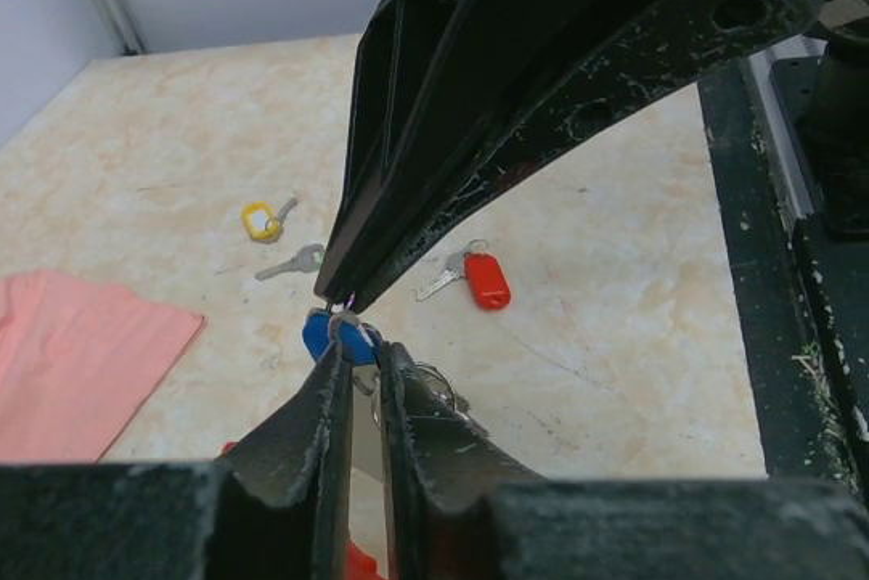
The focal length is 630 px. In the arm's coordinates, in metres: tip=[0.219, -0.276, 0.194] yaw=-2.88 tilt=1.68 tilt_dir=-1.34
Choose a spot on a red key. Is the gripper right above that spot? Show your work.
Red key: at (485, 277)
Going straight down, the gripper lands at: (379, 388)
Gap right in the image ≈ 0.030 m
Gap up in the image ≈ 0.193 m
Image right, in the arm's axes = (cos(yaw), sin(yaw)) = (cos(-2.88), sin(-2.88)) = (-0.966, -0.259)
Image up, in the arm's axes = (-sin(yaw), cos(yaw)) = (0.259, -0.966)
Move = gap right × image right + gap up × image up = 0.030 × (-0.966, -0.259) + 0.193 × (0.259, -0.966) = (0.021, -0.194) m
New position = tip + move = (0.219, -0.276) + (0.021, -0.194) = (0.240, -0.470) m
Length of the move = √(0.021² + (-0.194)²) = 0.195 m
Lined up (within 0.02 m)? 0.195 ≥ 0.02, so no
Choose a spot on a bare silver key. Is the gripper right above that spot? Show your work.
Bare silver key: at (296, 265)
Going straight down, the gripper lands at: (379, 388)
Gap right in the image ≈ -0.099 m
Gap up in the image ≈ 0.237 m
Image right, in the arm's axes = (cos(yaw), sin(yaw)) = (cos(-2.88), sin(-2.88)) = (-0.966, -0.259)
Image up, in the arm's axes = (-sin(yaw), cos(yaw)) = (0.259, -0.966)
Move = gap right × image right + gap up × image up = -0.099 × (-0.966, -0.259) + 0.237 × (0.259, -0.966) = (0.157, -0.203) m
New position = tip + move = (0.219, -0.276) + (0.157, -0.203) = (0.376, -0.479) m
Length of the move = √(0.157² + (-0.203)²) = 0.257 m
Lined up (within 0.02 m)? 0.257 ≥ 0.02, so no
